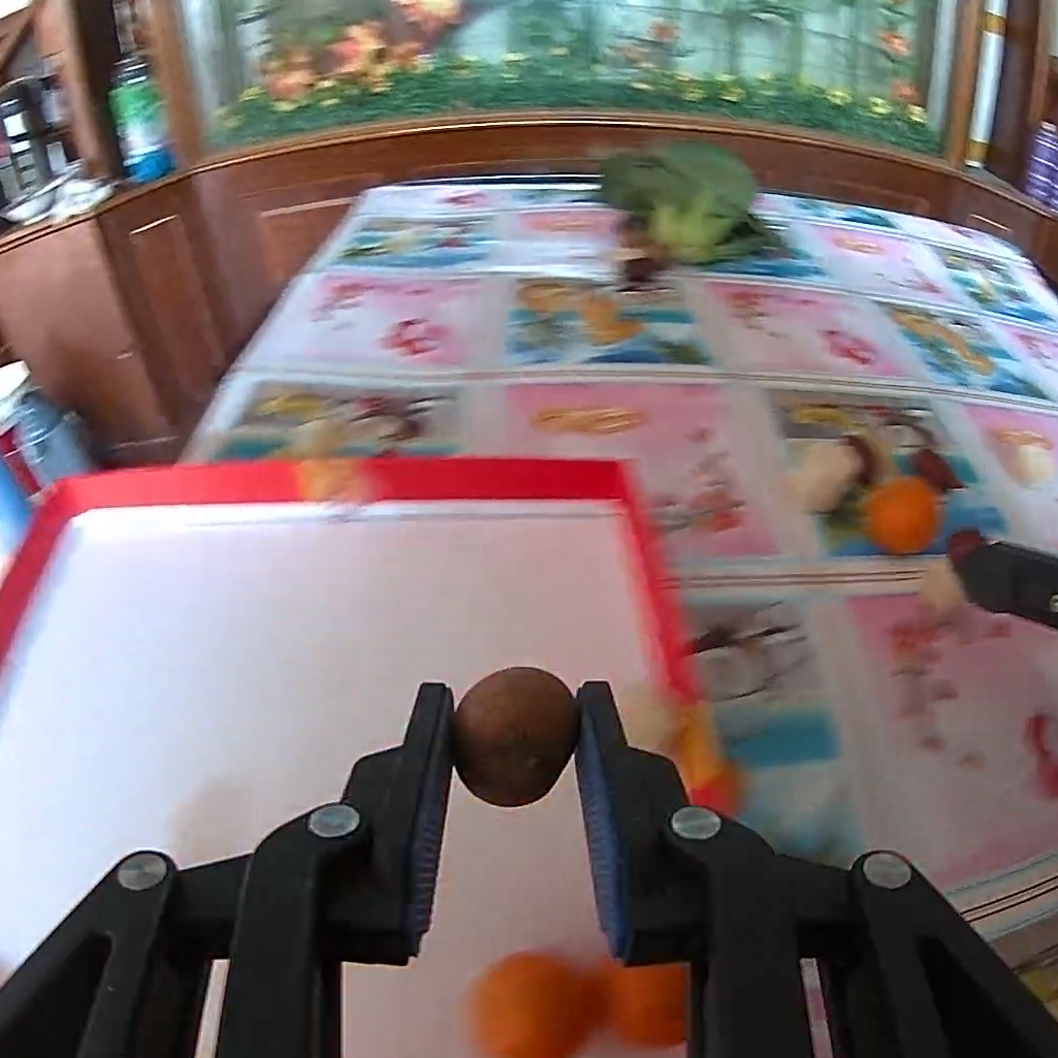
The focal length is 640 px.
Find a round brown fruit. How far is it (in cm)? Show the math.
Location: (518, 718)
Opposite edges: (516, 667), (516, 805)
Span in pixels = 805 - 667 = 138 px
Real span ≈ 2.4 cm
Depth = focal length × real span / span in pixels = 640 × 2.4 / 138 = 11.1 cm
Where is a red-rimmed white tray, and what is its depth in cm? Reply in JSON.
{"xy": [192, 648], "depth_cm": 20.3}
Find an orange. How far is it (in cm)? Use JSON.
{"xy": [536, 1007], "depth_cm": 11.1}
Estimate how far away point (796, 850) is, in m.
0.160
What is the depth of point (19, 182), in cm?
96.5
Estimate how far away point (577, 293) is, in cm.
39.8
